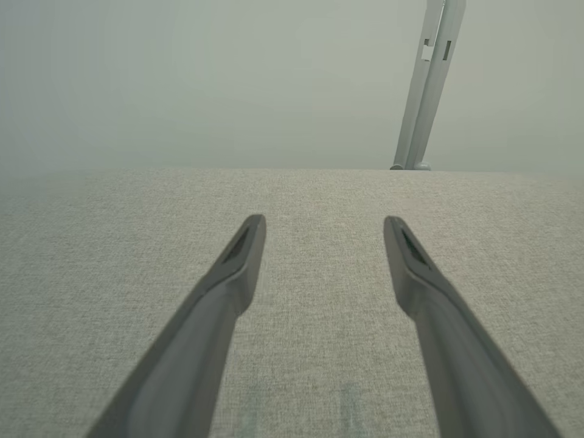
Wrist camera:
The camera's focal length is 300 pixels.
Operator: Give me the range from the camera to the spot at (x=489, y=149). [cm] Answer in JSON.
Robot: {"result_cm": 66.4}
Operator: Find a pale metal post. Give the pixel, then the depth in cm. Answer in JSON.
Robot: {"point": [427, 85], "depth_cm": 58.5}
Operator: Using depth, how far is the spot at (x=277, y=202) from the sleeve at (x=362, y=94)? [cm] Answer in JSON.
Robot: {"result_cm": null}
